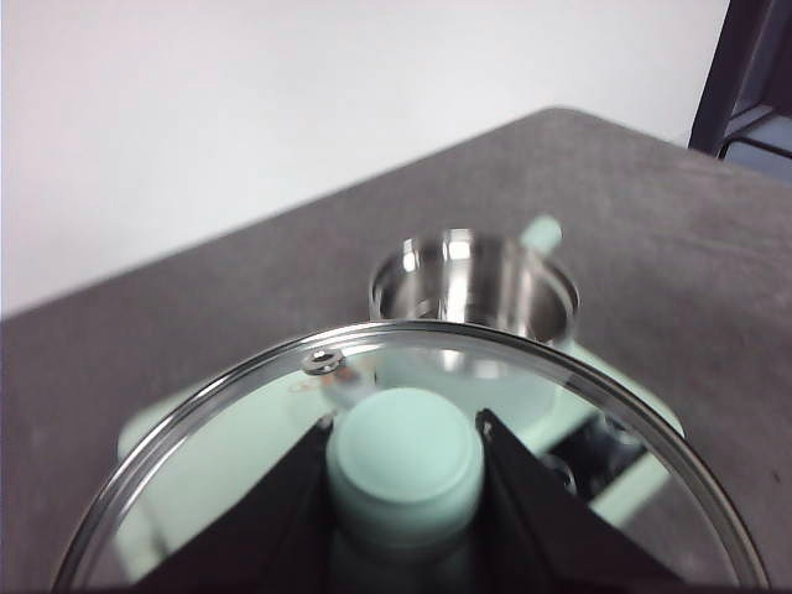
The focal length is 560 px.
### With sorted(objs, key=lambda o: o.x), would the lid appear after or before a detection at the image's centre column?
after

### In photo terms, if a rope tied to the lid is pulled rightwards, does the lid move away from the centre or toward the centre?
away from the centre

